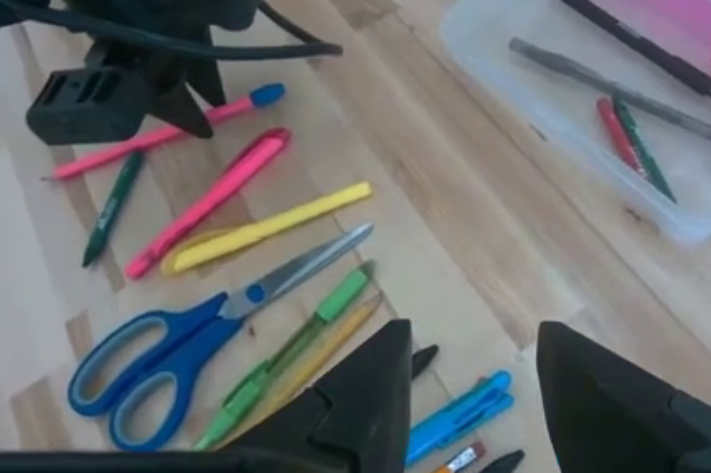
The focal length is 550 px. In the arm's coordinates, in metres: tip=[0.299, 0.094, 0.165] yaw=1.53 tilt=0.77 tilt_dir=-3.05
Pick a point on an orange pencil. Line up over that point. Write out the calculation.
Orange pencil: at (468, 455)
Spot straight below the gripper: (492, 427)
Offset right in the image ≈ -0.012 m
Offset up in the image ≈ -0.014 m
Image right, in the arm's axes = (cos(yaw), sin(yaw)) = (cos(1.53), sin(1.53)) = (0.041, 0.999)
Image up, in the arm's axes = (-sin(yaw), cos(yaw)) = (-0.999, 0.041)
Move = offset right × image right + offset up × image up = -0.012 × (0.041, 0.999) + (-0.014) × (-0.999, 0.041) = (0.013, -0.013) m
Goal = tip + move = (0.299, 0.094) + (0.013, -0.013) = (0.312, 0.081) m
Distance to move = √(0.013² + (-0.013)²) = 0.018 m
Already lined up (within 0.02 m)? 0.018 < 0.02, so yes
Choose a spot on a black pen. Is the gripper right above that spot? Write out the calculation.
Black pen: at (676, 67)
Spot straight below the gripper: (492, 427)
Offset right in the image ≈ 0.125 m
Offset up in the image ≈ 0.213 m
Image right, in the arm's axes = (cos(yaw), sin(yaw)) = (cos(1.53), sin(1.53)) = (0.041, 0.999)
Image up, in the arm's axes = (-sin(yaw), cos(yaw)) = (-0.999, 0.041)
Move = offset right × image right + offset up × image up = 0.125 × (0.041, 0.999) + 0.213 × (-0.999, 0.041) = (-0.208, 0.134) m
Goal = tip + move = (0.299, 0.094) + (-0.208, 0.134) = (0.091, 0.228) m
Distance to move = √((-0.208)² + 0.134²) = 0.247 m
Lined up (within 0.02 m)? 0.247 ≥ 0.02, so no
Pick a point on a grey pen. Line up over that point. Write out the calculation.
Grey pen: at (550, 60)
Spot straight below the gripper: (492, 427)
Offset right in the image ≈ 0.049 m
Offset up in the image ≈ 0.231 m
Image right, in the arm's axes = (cos(yaw), sin(yaw)) = (cos(1.53), sin(1.53)) = (0.041, 0.999)
Image up, in the arm's axes = (-sin(yaw), cos(yaw)) = (-0.999, 0.041)
Move = offset right × image right + offset up × image up = 0.049 × (0.041, 0.999) + 0.231 × (-0.999, 0.041) = (-0.229, 0.058) m
Goal = tip + move = (0.299, 0.094) + (-0.229, 0.058) = (0.070, 0.152) m
Distance to move = √((-0.229)² + 0.058²) = 0.236 m
Already lined up (within 0.02 m)? 0.236 ≥ 0.02, so no
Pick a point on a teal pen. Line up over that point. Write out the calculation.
Teal pen: at (129, 172)
Spot straight below the gripper: (492, 427)
Offset right in the image ≈ -0.242 m
Offset up in the image ≈ 0.169 m
Image right, in the arm's axes = (cos(yaw), sin(yaw)) = (cos(1.53), sin(1.53)) = (0.041, 0.999)
Image up, in the arm's axes = (-sin(yaw), cos(yaw)) = (-0.999, 0.041)
Move = offset right × image right + offset up × image up = -0.242 × (0.041, 0.999) + 0.169 × (-0.999, 0.041) = (-0.179, -0.235) m
Goal = tip + move = (0.299, 0.094) + (-0.179, -0.235) = (0.120, -0.141) m
Distance to move = √((-0.179)² + (-0.235)²) = 0.295 m
Already lined up (within 0.02 m)? 0.295 ≥ 0.02, so no
